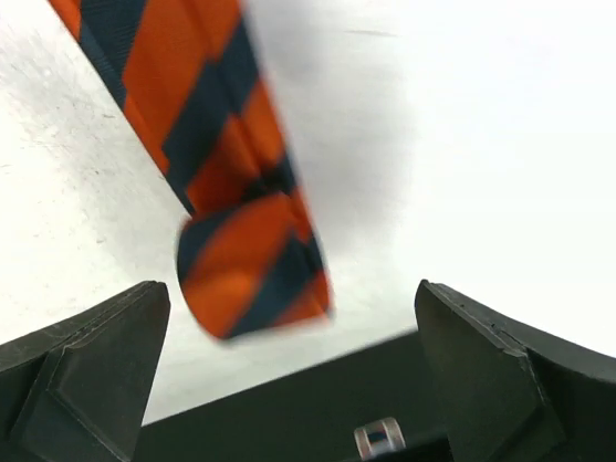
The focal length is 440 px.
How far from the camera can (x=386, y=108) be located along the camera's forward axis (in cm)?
19.4

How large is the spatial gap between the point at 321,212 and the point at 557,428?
0.560ft

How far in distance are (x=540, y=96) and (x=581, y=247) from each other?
14.7 cm

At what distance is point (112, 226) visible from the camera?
21.0 cm

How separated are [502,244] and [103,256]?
0.790 feet

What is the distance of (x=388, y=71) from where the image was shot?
0.181 metres

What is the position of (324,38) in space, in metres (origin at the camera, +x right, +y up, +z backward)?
(0.006, 0.074, -0.166)

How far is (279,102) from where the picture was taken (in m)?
0.181

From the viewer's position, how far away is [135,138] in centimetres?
17.9

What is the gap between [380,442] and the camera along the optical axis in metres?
0.292

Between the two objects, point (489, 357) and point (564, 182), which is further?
point (564, 182)

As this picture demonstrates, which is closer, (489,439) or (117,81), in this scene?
(489,439)

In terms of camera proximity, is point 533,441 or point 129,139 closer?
point 533,441

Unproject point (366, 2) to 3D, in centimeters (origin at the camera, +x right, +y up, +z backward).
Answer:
(2.2, 8.4, -16.0)

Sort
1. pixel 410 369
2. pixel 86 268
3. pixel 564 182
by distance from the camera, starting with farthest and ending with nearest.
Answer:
pixel 410 369, pixel 564 182, pixel 86 268

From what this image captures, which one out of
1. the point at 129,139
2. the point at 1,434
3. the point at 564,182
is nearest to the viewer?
the point at 1,434

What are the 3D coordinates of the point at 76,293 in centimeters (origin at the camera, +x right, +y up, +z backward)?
(-13.0, -3.5, -23.8)

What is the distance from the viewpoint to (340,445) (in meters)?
0.300

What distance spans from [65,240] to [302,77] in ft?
0.459

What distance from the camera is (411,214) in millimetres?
248

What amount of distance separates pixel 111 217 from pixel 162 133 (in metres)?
0.059

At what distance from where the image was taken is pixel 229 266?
160 mm

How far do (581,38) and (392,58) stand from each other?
0.085 meters
